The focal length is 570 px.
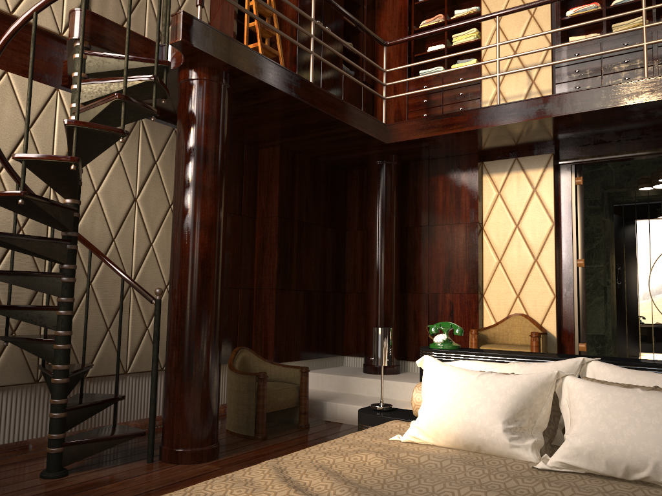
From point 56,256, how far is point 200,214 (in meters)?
0.76

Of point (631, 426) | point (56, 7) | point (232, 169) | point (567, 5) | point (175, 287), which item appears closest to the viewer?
point (631, 426)

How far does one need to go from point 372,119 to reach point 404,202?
40.4 inches

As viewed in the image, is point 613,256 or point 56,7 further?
point 613,256

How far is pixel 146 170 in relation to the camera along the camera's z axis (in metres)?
4.01

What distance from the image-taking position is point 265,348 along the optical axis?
475 cm

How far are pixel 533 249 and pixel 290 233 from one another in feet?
6.65

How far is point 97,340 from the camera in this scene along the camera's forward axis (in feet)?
12.0

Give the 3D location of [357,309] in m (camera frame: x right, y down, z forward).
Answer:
(0.26, 0.59, 5.51)

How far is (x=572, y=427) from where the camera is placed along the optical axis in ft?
5.70

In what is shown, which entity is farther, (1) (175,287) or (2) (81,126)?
(1) (175,287)

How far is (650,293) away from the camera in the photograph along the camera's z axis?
5905 mm

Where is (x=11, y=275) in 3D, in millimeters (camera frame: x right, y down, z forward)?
(-1543, 133, 2773)

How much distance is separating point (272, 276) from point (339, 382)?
1048mm

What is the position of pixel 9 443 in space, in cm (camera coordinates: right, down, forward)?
(-179, 109, 319)

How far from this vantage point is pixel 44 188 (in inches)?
134

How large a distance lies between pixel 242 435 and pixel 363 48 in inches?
154

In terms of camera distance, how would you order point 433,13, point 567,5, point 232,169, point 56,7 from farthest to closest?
point 433,13 → point 567,5 → point 232,169 → point 56,7

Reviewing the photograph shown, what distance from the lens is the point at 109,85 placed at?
2945 millimetres

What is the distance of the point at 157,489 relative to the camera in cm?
265

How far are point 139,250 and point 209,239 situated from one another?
97 cm

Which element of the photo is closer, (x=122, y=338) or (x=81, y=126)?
(x=81, y=126)

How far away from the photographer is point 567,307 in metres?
4.66
